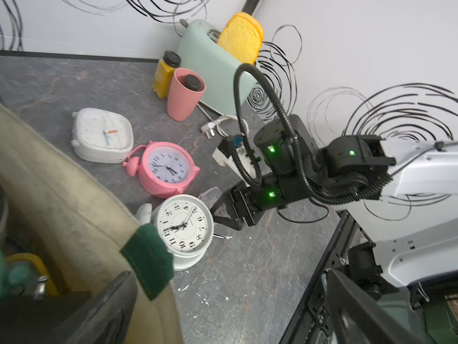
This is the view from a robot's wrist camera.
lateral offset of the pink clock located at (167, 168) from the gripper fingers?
left by 5.1 inches
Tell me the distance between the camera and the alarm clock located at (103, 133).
14.8 inches
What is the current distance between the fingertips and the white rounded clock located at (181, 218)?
10.9 inches
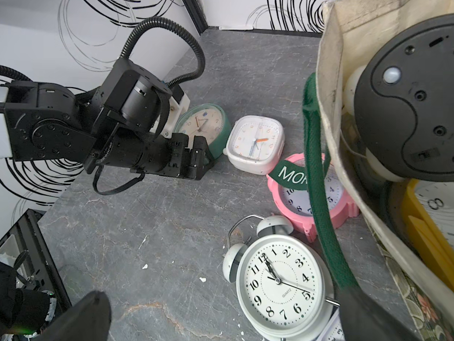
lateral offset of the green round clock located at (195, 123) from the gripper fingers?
left by 2.4 inches
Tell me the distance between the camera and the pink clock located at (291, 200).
14.0 inches
